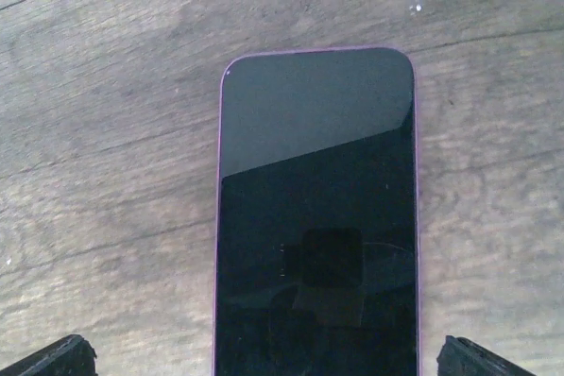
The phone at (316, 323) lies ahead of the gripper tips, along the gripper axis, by 0.035 m.
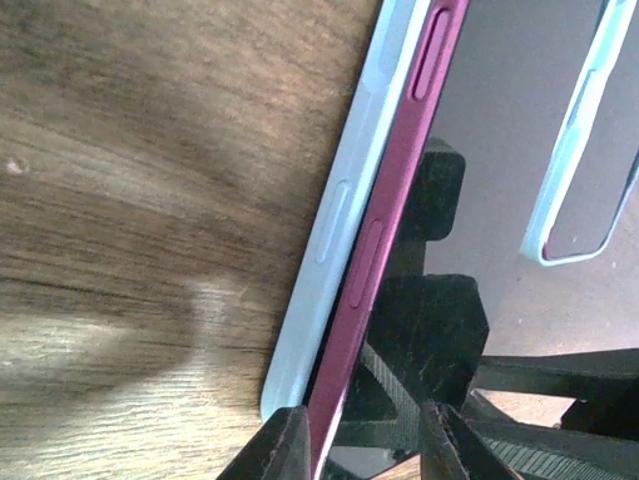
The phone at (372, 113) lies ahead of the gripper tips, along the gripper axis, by 0.028 m.
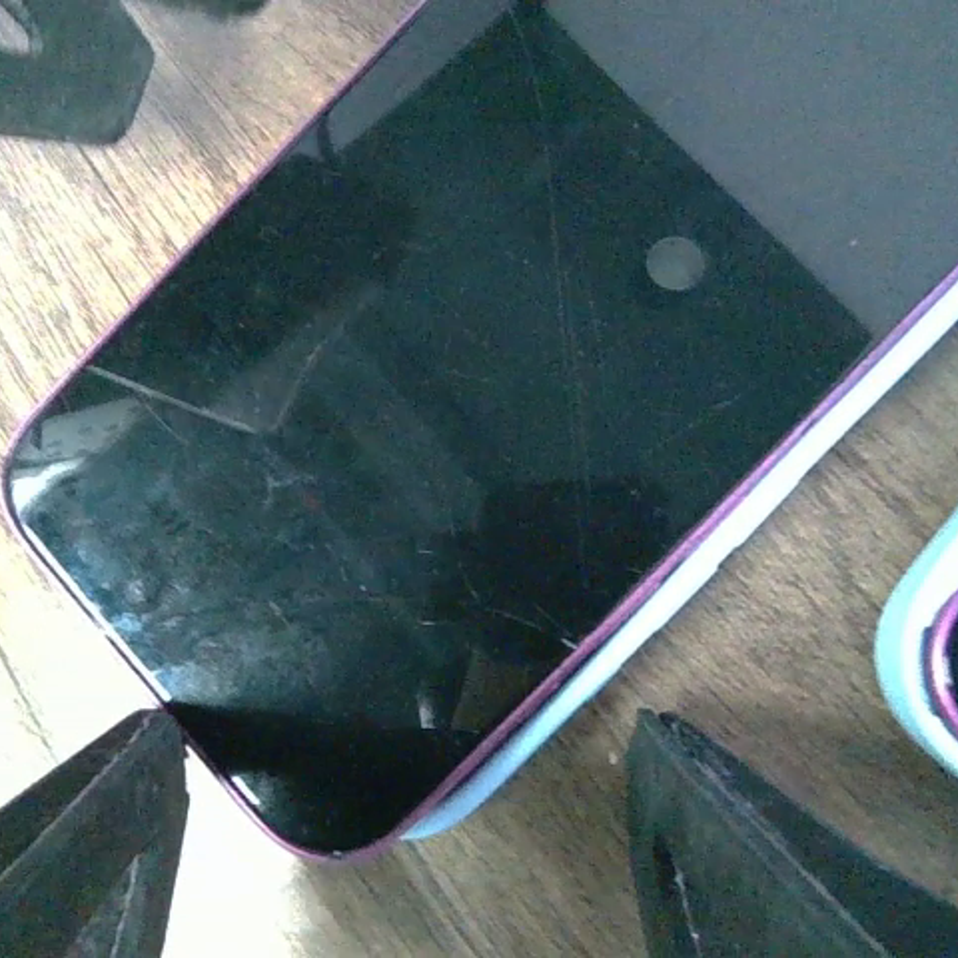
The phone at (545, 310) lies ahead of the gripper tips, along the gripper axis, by 0.020 m.
